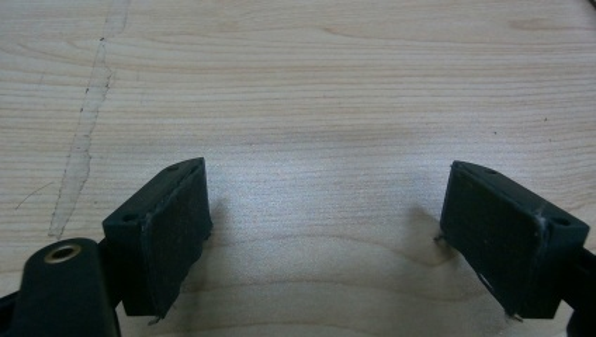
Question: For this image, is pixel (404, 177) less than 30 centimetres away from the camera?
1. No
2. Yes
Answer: 2

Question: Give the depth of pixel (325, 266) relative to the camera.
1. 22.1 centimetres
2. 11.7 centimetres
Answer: 2

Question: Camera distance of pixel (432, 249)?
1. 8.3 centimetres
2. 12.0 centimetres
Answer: 2

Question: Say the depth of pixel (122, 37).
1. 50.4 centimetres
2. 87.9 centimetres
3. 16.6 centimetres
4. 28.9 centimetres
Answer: 3

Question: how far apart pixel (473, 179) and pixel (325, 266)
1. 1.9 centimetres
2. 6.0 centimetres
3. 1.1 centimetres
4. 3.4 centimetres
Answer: 2

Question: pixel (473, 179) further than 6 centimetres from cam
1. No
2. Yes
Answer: 2

